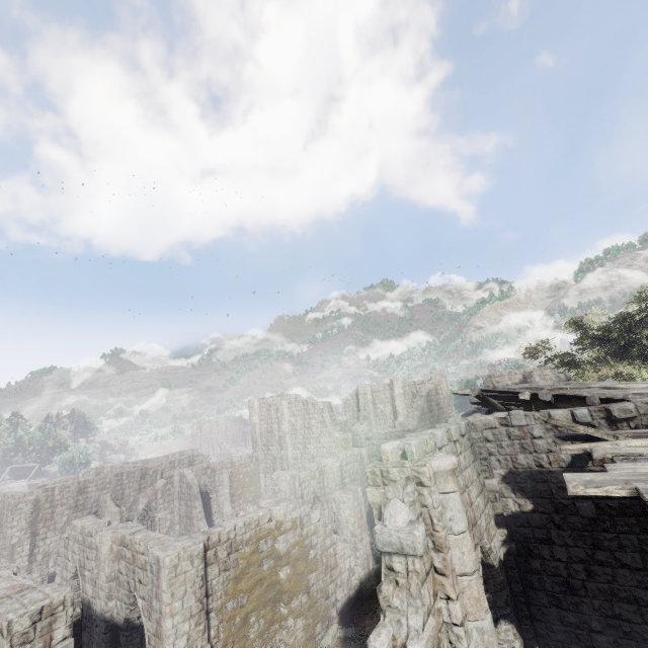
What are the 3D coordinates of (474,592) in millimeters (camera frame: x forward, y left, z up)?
(5684, -2638, -4716)

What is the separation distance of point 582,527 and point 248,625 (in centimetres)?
1176

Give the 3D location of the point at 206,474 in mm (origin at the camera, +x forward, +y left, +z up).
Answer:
(31922, 11622, -14814)

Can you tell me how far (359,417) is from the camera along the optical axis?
38.8 m

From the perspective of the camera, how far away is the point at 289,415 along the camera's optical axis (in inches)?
1389

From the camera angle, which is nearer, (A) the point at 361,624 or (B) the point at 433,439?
(B) the point at 433,439

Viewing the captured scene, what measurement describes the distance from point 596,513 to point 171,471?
3148 centimetres

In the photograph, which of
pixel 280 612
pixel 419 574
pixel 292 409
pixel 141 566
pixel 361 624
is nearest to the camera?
pixel 419 574

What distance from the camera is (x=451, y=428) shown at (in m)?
8.83

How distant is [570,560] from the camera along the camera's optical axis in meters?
9.16

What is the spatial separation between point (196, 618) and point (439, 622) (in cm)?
919

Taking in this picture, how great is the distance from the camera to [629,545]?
28.0 ft

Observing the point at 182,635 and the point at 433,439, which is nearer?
the point at 433,439

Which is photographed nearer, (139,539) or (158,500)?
(139,539)

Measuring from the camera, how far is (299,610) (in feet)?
44.2

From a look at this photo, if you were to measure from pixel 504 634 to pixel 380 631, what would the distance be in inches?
252

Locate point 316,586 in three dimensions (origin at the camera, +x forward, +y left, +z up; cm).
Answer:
(1491, 35, -1209)

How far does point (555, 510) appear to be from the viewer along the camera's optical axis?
31.1 feet

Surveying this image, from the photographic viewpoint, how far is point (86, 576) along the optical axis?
15094mm

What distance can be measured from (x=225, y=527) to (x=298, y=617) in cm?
509

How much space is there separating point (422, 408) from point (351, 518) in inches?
556

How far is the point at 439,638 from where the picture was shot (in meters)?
5.27

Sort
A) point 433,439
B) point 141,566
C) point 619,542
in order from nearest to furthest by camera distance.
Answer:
point 433,439
point 619,542
point 141,566
